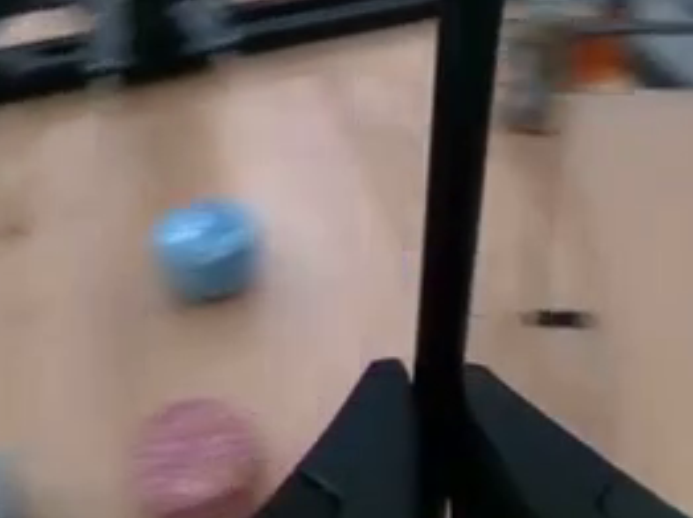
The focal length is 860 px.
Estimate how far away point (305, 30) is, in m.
0.783
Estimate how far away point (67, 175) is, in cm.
64.7
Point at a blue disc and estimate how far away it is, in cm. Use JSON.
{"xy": [204, 233], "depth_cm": 51.9}
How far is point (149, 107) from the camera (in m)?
0.721
